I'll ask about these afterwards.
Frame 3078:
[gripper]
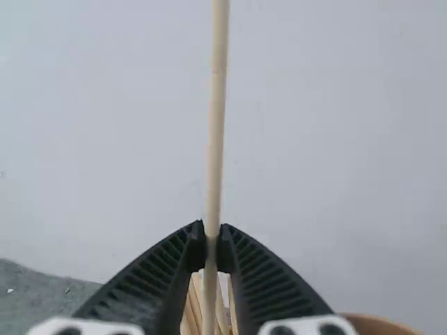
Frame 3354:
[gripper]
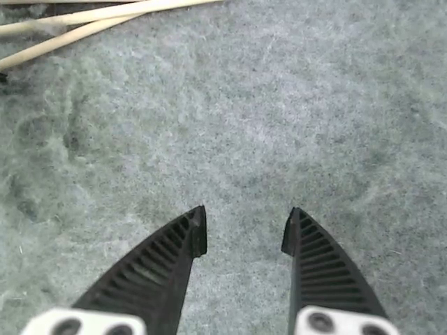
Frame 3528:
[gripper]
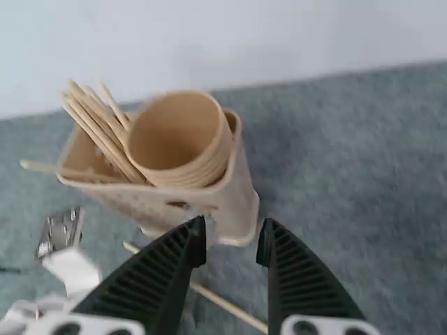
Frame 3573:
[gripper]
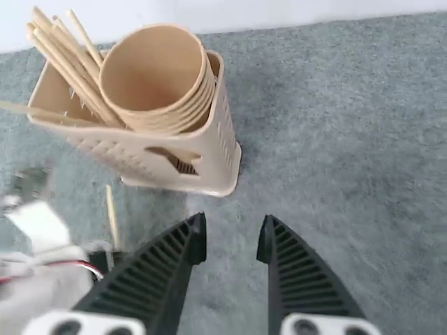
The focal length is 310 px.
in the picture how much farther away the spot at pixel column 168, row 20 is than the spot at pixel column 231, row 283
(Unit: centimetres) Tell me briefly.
The gap is 9.8 cm.

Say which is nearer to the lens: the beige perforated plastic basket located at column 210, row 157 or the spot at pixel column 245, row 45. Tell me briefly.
It looks like the beige perforated plastic basket located at column 210, row 157 is nearer.

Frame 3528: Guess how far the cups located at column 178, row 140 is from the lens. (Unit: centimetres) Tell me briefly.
Looks like 27.9 cm.

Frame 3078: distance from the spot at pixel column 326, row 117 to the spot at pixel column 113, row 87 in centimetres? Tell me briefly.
That's roughly 23.2 cm.

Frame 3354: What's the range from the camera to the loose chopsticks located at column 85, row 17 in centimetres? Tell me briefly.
About 19.0 cm from the camera.

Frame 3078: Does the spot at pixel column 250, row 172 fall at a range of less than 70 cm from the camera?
Yes

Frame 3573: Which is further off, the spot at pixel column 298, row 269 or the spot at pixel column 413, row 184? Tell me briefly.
The spot at pixel column 413, row 184 is further away.

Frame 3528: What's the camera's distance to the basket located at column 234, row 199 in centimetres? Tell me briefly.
Roughly 26.5 cm from the viewpoint.

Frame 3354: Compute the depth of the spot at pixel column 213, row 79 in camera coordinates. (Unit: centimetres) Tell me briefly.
17.9 cm or so.

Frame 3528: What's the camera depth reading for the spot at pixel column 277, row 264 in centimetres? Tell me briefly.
Looks like 10.0 cm.

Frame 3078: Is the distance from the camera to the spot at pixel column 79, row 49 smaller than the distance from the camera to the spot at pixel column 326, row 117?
No

